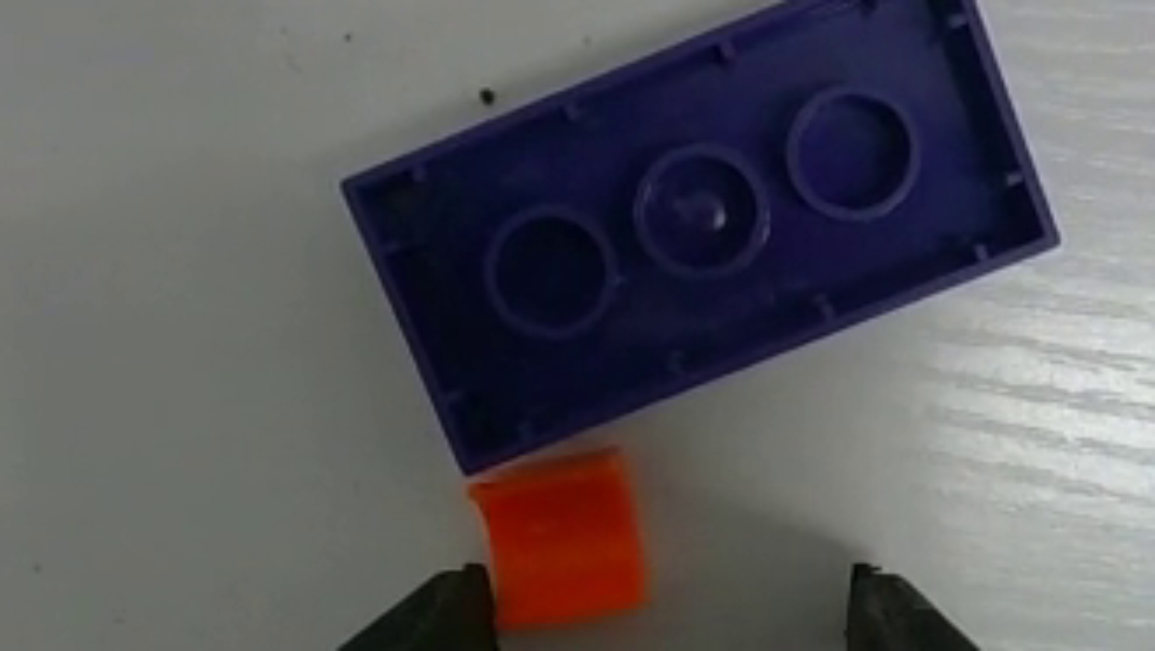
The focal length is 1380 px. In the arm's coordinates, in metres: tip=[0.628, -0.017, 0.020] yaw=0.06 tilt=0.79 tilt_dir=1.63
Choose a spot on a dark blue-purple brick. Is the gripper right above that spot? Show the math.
Dark blue-purple brick: at (698, 208)
Going straight down, the gripper lands at: (665, 597)
Gap right in the image ≈ 0.004 m
Gap up in the image ≈ 0.042 m
Image right, in the arm's axes = (cos(yaw), sin(yaw)) = (cos(0.06), sin(0.06)) = (0.998, 0.060)
Image up, in the arm's axes = (-sin(yaw), cos(yaw)) = (-0.060, 0.998)
Move = gap right * image right + gap up * image up = 0.004 * (0.998, 0.060) + 0.042 * (-0.060, 0.998) = (0.001, 0.042) m
Target = tip + move = (0.628, -0.017) + (0.001, 0.042) = (0.629, 0.025) m
Length of the move = sqrt(0.001^2 + 0.042^2) = 0.042 m
Lined up (within 0.02 m)? 0.042 >= 0.02, so no
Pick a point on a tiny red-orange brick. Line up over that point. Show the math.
Tiny red-orange brick: at (565, 544)
Going straight down, the gripper lands at: (665, 597)
Gap right in the image ≈ -0.011 m
Gap up in the image ≈ 0.007 m
Image right, in the arm's axes = (cos(yaw), sin(yaw)) = (cos(0.06), sin(0.06)) = (0.998, 0.060)
Image up, in the arm's axes = (-sin(yaw), cos(yaw)) = (-0.060, 0.998)
Move = gap right * image right + gap up * image up = -0.011 * (0.998, 0.060) + 0.007 * (-0.060, 0.998) = (-0.011, 0.006) m
Target = tip + move = (0.628, -0.017) + (-0.011, 0.006) = (0.617, -0.011) m
Length of the move = sqrt((-0.011)^2 + 0.006^2) = 0.013 m
Lined up before moving (within 0.02 m)? 0.013 < 0.02, so yes
